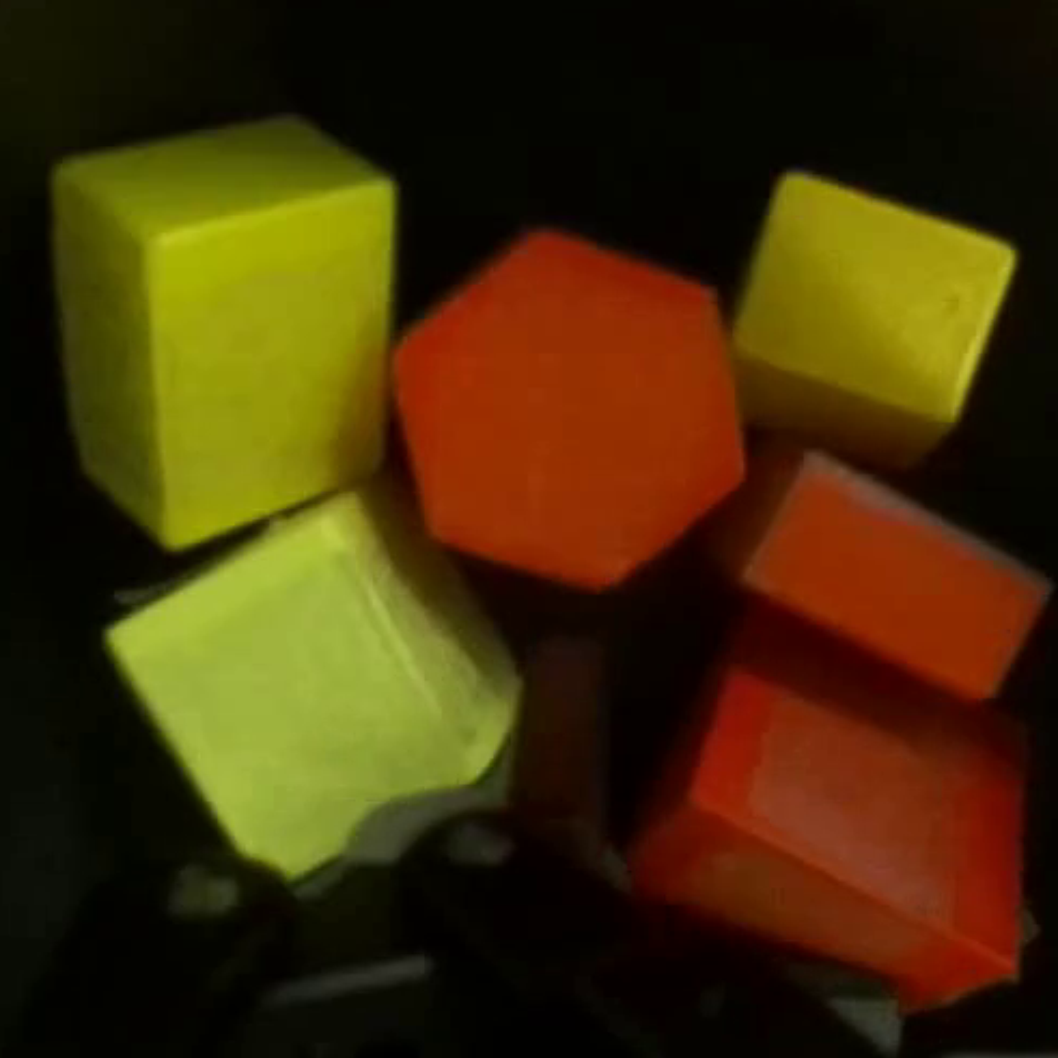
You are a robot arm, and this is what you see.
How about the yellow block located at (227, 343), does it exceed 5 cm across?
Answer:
no
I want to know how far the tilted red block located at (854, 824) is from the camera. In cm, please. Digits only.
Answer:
16.8
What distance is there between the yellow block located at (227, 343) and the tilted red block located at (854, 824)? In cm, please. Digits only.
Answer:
8.0
